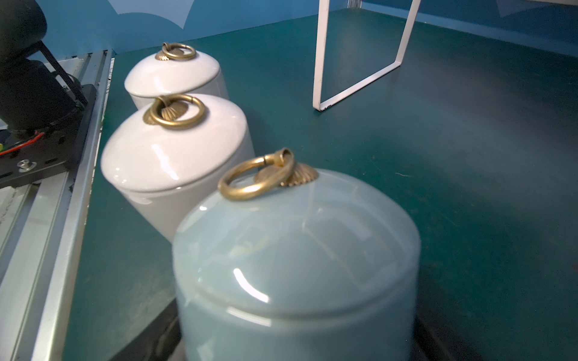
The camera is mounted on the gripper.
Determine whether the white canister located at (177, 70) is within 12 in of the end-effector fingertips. yes
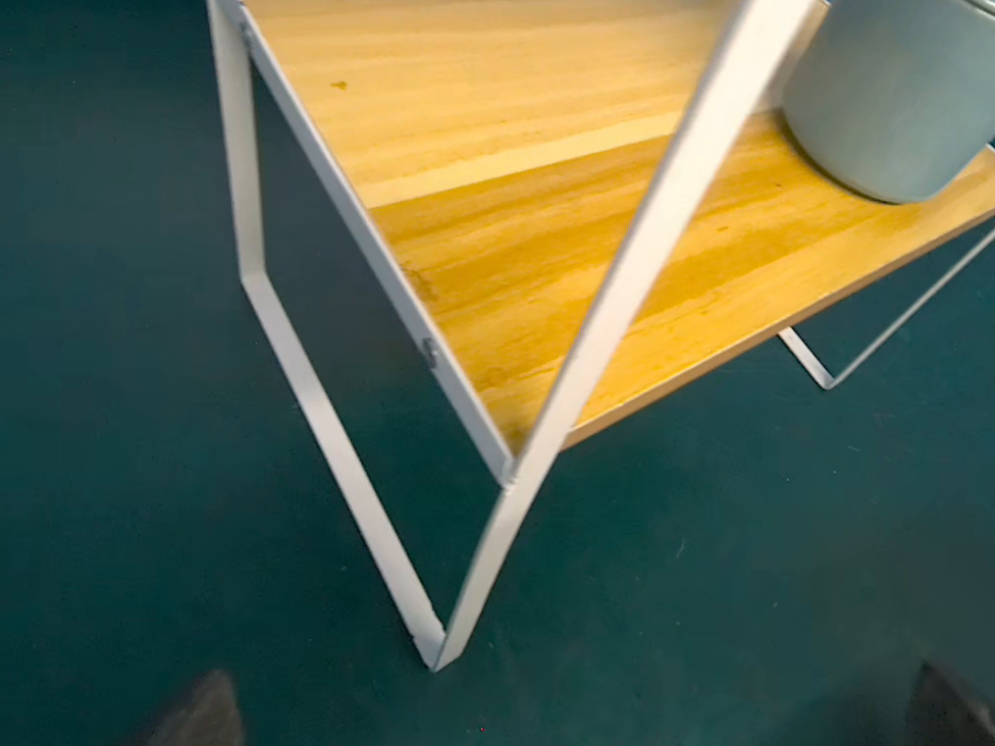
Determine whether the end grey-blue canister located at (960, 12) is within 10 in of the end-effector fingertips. yes
